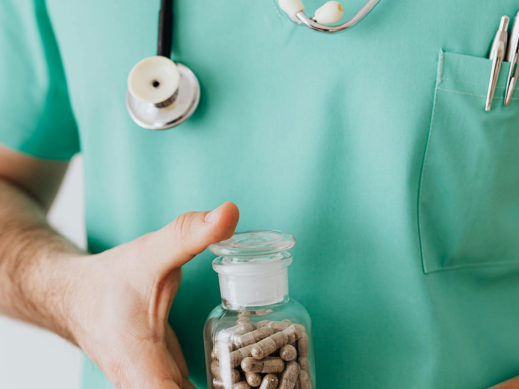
1. What's the actual width across the stethoscope chest piece, in cm? Tell me briefly.
Close to 4.4 centimeters.
2. For this image, determine the depth of the stethoscope chest piece. (Unit: cm) Tell me briefly.
About 45.2 centimeters from the camera.
3. If you measured straight from the stethoscope chest piece near (162, 93) to the glass bottle near (259, 351) with a ruler, what would you get, in cm? Tell me briefly.
approx 16.1 centimeters
